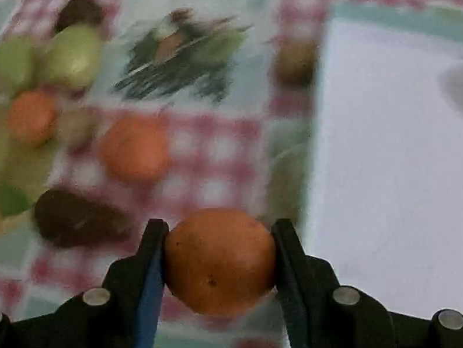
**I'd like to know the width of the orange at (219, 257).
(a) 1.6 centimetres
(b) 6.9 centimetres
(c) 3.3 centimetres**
(c)

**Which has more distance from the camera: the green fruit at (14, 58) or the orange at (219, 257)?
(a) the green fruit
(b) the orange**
(a)

